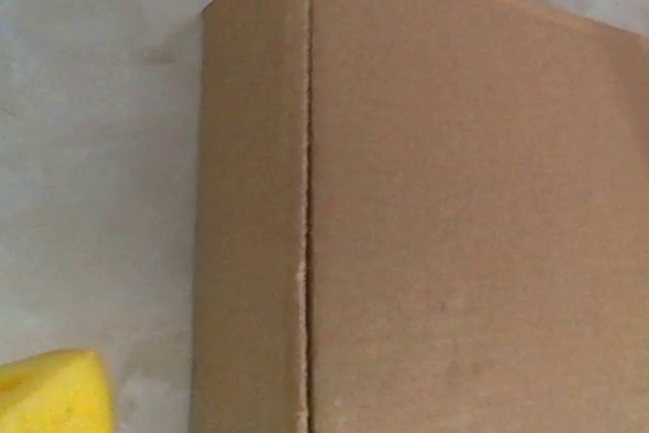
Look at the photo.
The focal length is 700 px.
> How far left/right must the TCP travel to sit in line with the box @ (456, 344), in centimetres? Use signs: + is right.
1.1
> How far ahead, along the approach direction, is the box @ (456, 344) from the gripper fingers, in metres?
0.047
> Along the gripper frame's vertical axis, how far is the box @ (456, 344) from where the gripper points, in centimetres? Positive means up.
-3.5
